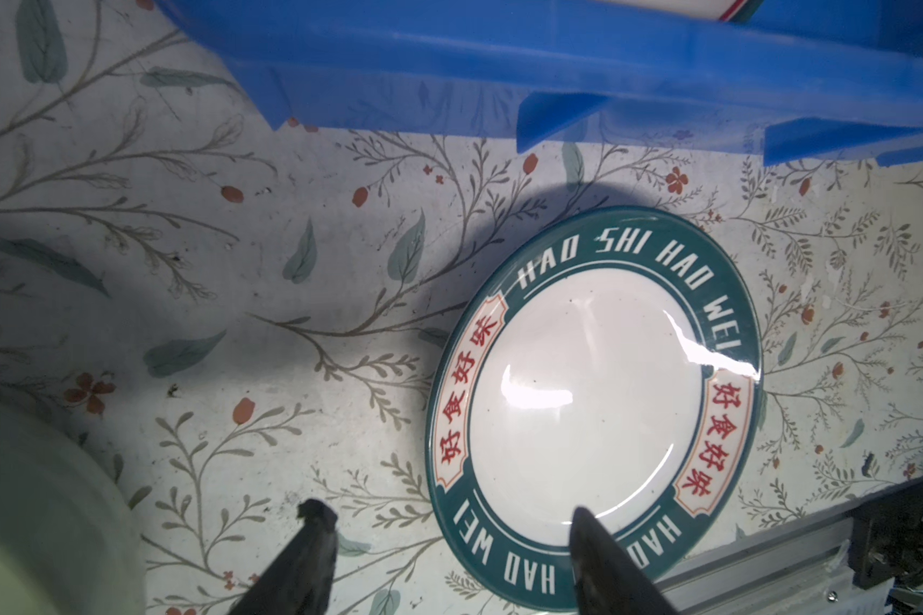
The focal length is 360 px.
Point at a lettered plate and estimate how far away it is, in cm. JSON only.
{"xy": [597, 388], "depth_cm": 20.1}
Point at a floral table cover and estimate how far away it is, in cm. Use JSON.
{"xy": [206, 283], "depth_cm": 14.6}
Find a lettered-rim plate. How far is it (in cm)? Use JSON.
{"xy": [522, 567], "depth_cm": 19.1}
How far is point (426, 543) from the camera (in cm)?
19.3
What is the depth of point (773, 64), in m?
0.09
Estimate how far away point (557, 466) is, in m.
0.20
